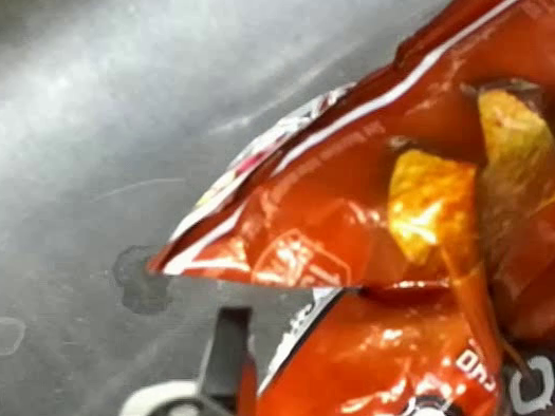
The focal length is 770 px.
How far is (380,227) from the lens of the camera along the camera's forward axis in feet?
0.507

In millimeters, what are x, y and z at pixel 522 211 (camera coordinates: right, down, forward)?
(54, 1, 169)

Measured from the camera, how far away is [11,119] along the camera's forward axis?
9.24 inches

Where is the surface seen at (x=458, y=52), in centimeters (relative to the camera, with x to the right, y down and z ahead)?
(4.0, -3.4, 16.9)

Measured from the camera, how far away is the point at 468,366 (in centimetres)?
17.3

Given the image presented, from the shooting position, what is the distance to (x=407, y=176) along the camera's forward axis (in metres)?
0.153

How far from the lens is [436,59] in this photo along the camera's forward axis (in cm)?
17.1

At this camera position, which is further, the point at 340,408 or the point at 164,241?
the point at 164,241

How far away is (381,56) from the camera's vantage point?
21.3cm

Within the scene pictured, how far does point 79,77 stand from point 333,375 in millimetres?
113

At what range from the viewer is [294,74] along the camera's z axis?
21.8 cm

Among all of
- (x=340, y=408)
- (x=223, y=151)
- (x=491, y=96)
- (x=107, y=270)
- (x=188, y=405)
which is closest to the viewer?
(x=188, y=405)

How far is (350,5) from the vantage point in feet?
0.685

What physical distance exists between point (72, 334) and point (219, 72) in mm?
104

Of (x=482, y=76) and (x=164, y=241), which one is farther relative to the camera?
(x=164, y=241)

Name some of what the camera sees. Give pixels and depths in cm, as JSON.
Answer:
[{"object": "packet", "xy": [417, 321], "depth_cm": 18.5}]

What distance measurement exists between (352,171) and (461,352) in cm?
5.1

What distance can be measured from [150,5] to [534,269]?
12.4 cm
